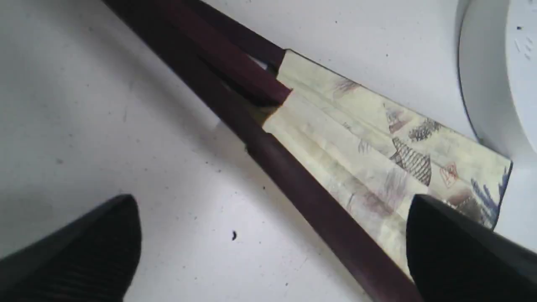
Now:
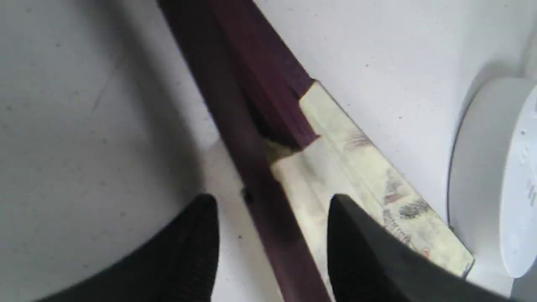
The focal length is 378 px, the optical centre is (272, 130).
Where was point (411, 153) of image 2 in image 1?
[411, 84]
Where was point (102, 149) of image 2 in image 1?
[139, 146]
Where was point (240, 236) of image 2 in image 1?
[264, 187]
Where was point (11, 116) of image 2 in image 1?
[73, 139]
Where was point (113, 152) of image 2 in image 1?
[147, 145]
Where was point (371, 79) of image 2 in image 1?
[345, 32]
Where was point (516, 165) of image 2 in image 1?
[521, 64]
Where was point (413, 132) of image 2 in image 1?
[405, 65]
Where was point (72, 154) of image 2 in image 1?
[120, 154]
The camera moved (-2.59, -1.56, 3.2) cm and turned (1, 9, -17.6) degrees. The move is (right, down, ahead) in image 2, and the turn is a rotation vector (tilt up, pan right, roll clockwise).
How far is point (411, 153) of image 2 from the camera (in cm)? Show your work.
Same point in image 1: (411, 84)
Lens distortion: small
Without the rotation = (411, 84) rotated by (-1, -9, 17.6) degrees = (353, 126)
Disparity in x = 353 - 411 = -58 px
Pixels from centre = 353 - 272 = 81 px
Depth = (focal length * move right - pixels from centre * move ahead) / disparity = (378 * (-2.59) - 81 * 3.2) / (-58) = (-979.02 - 259.2) / (-58) = -1238.22 / (-58) = 21.3 cm
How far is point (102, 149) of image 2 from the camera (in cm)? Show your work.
Same point in image 1: (139, 146)
Lens distortion: small
Without the rotation = (139, 146) rotated by (-1, -9, 17.6) degrees = (69, 100)
Disparity in y = 100 - 149 = -49 px
Pixels from centre = 100 - 130 = -30 px
Depth = (focal length * move down - pixels from centre * move ahead) / disparity = (378 * (-1.56) - (-30) * 3.2) / (-49) = (-589.68 - (-96)) / (-49) = -493.68 / (-49) = 10.1 cm
